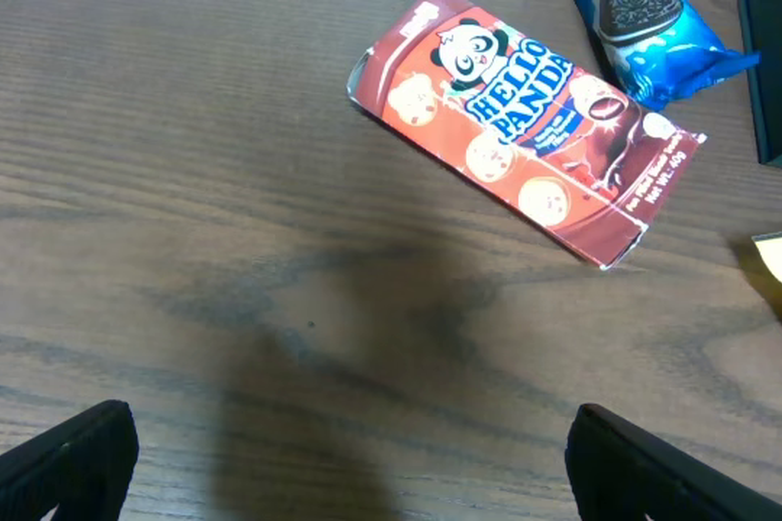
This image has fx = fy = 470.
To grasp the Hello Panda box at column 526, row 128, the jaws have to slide right.
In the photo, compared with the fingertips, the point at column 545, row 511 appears lower.
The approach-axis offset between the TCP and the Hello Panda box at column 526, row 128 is 134 mm.
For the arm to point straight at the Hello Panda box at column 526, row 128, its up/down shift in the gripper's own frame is 36 mm up.
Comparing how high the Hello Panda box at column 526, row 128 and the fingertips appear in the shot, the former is higher.
